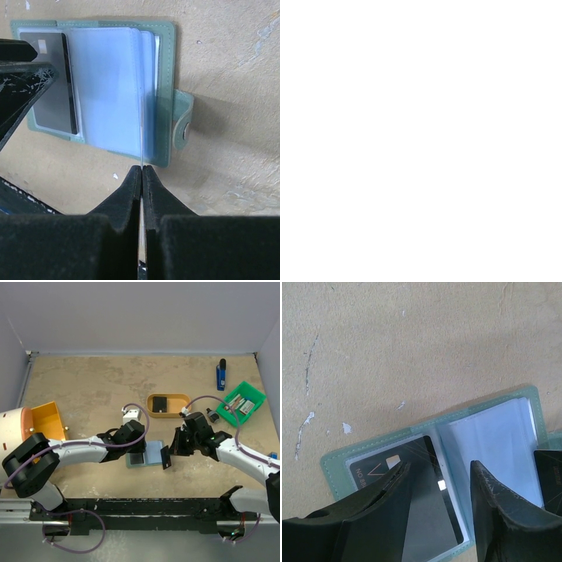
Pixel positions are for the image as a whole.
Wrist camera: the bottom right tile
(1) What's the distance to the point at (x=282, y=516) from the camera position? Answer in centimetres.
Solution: Approximately 16.3cm
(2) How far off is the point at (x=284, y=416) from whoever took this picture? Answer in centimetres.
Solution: Approximately 15.7cm
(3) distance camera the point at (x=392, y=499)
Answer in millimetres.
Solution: Approximately 96mm
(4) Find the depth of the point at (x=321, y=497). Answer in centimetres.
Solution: Approximately 16.6cm
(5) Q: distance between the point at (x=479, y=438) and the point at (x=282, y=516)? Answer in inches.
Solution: Approximately 5.2in
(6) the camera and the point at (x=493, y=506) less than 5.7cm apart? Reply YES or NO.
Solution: NO
